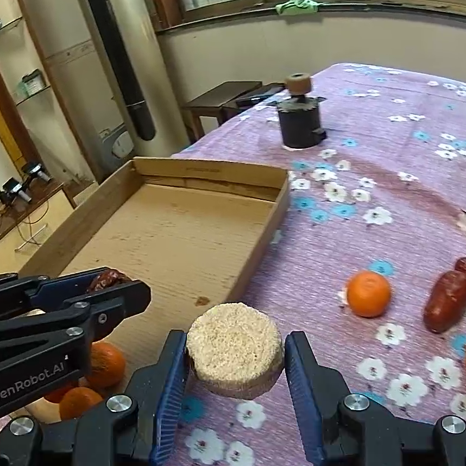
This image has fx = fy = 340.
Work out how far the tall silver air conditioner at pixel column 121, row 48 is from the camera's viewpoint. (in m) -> Depth: 1.516 meters.
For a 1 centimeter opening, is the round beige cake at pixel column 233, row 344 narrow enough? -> No.
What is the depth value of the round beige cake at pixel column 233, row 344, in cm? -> 10.8 centimeters.
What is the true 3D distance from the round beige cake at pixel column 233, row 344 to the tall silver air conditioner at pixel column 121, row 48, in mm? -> Around 1928 millimeters, point to point.
